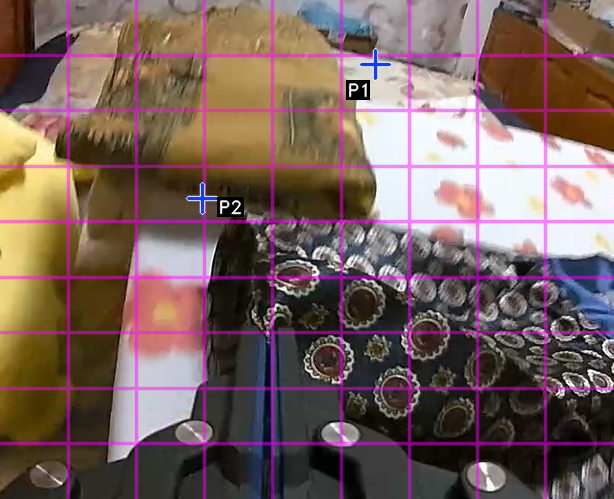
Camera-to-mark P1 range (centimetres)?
150.5 cm
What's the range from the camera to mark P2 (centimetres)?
26.7 cm
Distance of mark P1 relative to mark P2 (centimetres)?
140.8 cm
